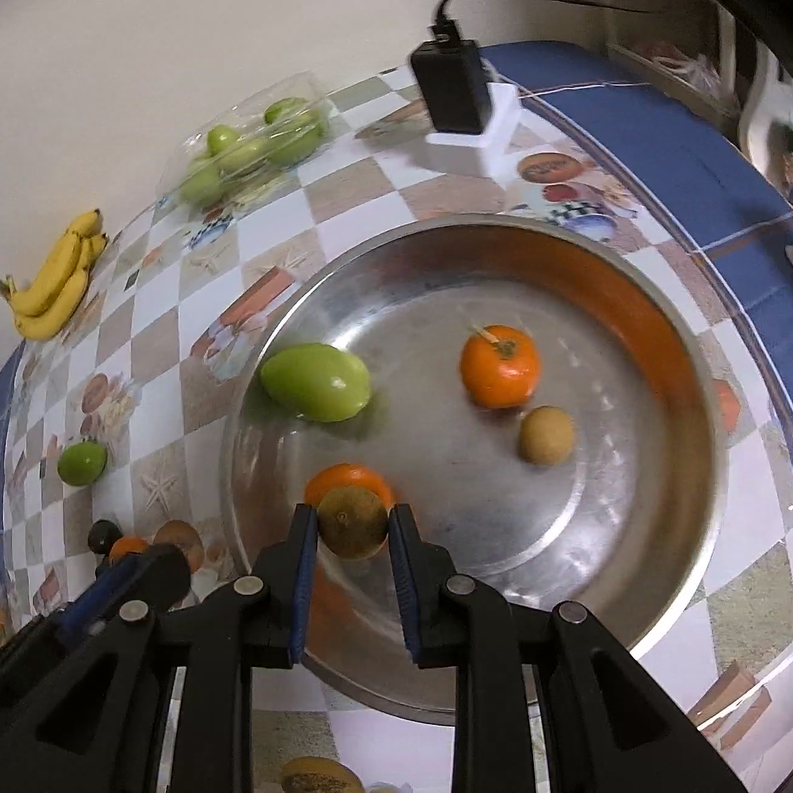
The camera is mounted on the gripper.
Operator: After turning this image 90 degrees to the right, is the small tan round fruit at (x=546, y=435) in the bottom or top half? Return JSON.
Robot: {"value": "bottom"}
Operator: If the photo is flipped horizontally, on which side of the large green mango-like fruit at (x=316, y=380) would the small tan round fruit at (x=546, y=435) appear: left or right? Return JSON.
Robot: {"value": "left"}
Operator: From the camera's view, which side of the stemmed orange at (x=500, y=364) should I push, left or right, to slide it toward the large green mango-like fruit at (x=316, y=380)? Return JSON.
Robot: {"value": "right"}
Operator: To tow the brownish-green round fruit at (x=353, y=523) over to the stemmed orange at (x=500, y=364), which way should the robot drag it, right or left? Return JSON.
Robot: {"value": "right"}
